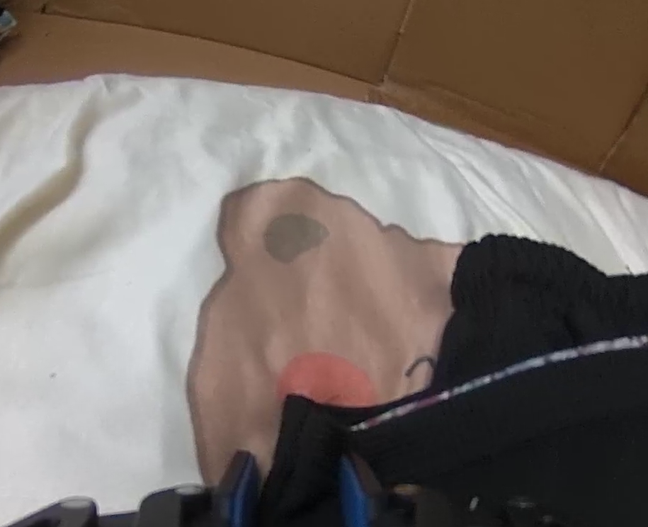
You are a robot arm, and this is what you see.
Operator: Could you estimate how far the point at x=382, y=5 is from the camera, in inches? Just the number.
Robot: 14.6
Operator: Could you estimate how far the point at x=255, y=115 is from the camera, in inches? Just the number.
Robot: 10.6
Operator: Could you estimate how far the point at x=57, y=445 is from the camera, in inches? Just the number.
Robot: 5.1
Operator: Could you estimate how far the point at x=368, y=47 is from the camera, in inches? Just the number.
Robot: 15.5
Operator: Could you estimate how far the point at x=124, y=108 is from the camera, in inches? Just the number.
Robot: 9.5
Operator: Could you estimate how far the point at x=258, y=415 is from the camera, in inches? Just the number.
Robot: 6.1
